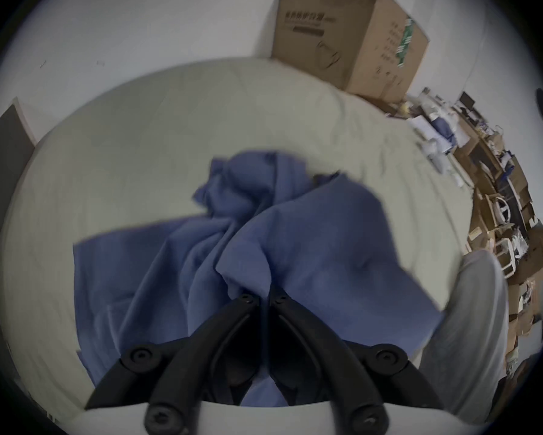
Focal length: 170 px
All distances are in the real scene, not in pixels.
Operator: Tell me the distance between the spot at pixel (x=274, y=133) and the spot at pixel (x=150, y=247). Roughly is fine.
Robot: 242 millimeters.
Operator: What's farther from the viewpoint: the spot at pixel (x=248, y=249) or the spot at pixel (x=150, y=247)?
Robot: The spot at pixel (x=150, y=247).
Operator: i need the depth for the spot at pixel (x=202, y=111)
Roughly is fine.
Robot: 281 millimeters.
